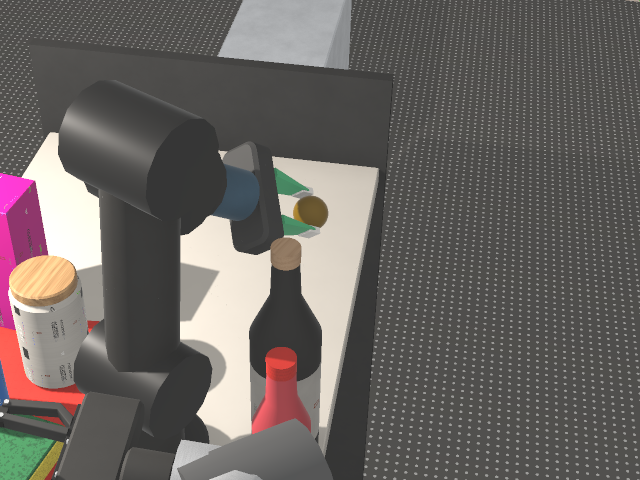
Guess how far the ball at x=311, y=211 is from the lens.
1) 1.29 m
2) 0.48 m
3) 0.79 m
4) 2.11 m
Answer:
1
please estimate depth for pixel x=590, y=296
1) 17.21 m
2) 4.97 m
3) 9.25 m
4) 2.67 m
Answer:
4
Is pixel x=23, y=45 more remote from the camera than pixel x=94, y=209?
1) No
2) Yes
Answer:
2
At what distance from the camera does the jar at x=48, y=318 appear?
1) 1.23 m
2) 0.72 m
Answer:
1
